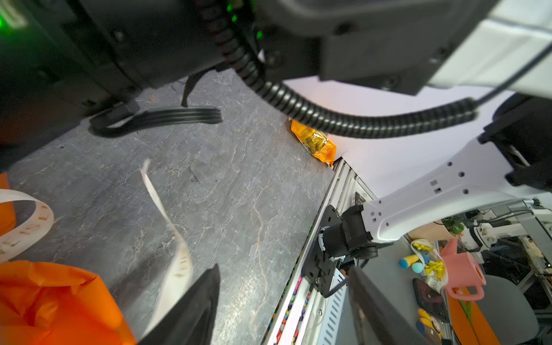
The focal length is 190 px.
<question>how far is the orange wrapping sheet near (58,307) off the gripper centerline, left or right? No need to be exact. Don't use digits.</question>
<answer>Left two hundred four millimetres.</answer>
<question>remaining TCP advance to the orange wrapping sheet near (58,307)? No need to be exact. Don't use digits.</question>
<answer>Forty-eight millimetres.</answer>
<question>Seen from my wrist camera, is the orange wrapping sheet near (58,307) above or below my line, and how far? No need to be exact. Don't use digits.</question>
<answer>Down ninety-nine millimetres.</answer>
